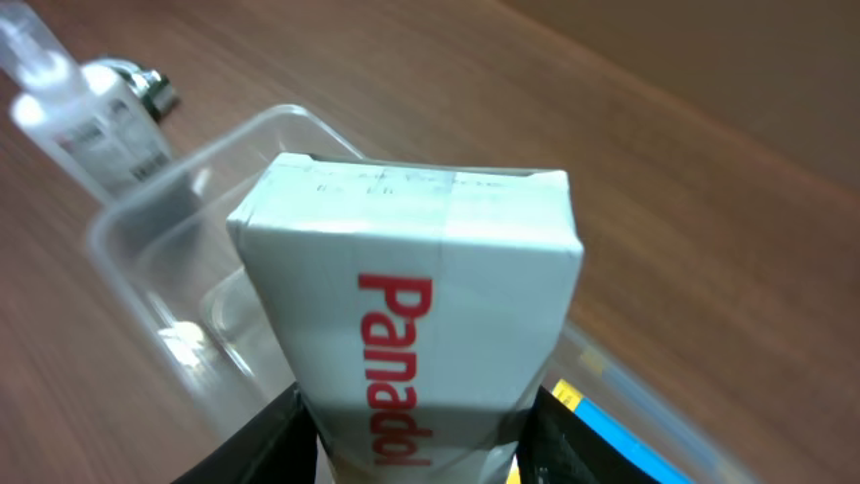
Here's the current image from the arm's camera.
How far ahead of your fingertips is the bottle seen at column 78, row 113, counting only the way the gripper faces?
188 millimetres
Which way and how far, on each of its three axes, should the hand travel to reach the white box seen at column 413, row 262?
1 millimetre to the left, 45 millimetres up and 21 millimetres back
In the image from the wrist camera, what shift lines the gripper up on the bottle seen at column 78, row 113?
205 millimetres to the left and 34 millimetres up
